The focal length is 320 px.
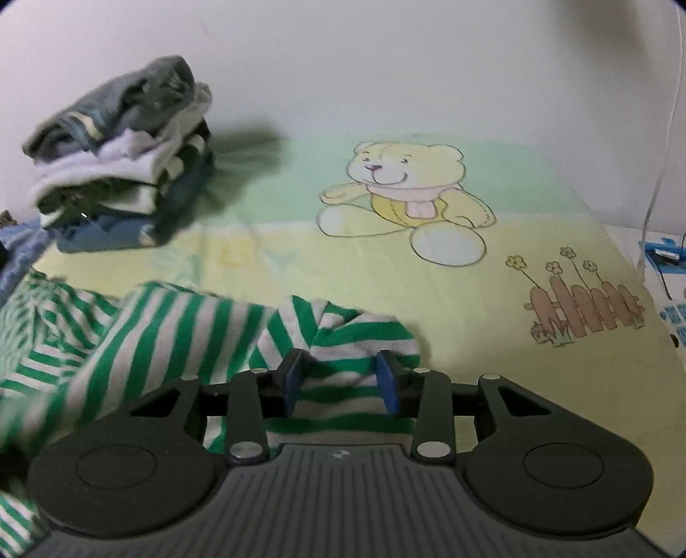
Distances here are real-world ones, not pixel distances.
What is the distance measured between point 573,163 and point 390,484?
0.593 meters

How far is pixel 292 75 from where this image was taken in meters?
0.393

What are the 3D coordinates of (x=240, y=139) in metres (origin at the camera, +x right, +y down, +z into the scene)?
(-0.164, -0.224, 0.461)

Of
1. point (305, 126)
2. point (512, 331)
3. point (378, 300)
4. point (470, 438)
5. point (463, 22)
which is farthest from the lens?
point (305, 126)

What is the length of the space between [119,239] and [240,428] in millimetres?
324

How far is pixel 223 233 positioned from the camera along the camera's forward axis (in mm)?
297

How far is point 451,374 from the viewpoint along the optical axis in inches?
6.63

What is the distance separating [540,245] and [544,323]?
92 mm

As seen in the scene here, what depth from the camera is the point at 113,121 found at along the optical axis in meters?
0.218

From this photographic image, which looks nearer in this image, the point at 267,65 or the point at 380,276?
the point at 380,276

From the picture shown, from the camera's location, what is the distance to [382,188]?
33.3 centimetres

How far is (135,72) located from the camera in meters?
0.244

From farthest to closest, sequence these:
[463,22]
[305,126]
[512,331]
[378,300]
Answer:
[305,126] > [463,22] > [378,300] > [512,331]

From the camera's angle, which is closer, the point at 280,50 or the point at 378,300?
the point at 378,300

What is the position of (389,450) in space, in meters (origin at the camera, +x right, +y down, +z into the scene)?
(0.009, 0.033, 0.055)

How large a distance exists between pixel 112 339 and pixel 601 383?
0.310m

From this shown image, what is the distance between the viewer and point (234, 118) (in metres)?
0.439

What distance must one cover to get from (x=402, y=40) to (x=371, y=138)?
15.9 cm

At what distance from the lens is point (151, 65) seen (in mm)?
225

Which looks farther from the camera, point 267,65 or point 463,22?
point 267,65

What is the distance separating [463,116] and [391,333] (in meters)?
0.409

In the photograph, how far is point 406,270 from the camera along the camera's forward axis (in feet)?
0.778

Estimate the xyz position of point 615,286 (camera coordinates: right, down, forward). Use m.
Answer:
(0.232, 0.007, 0.196)
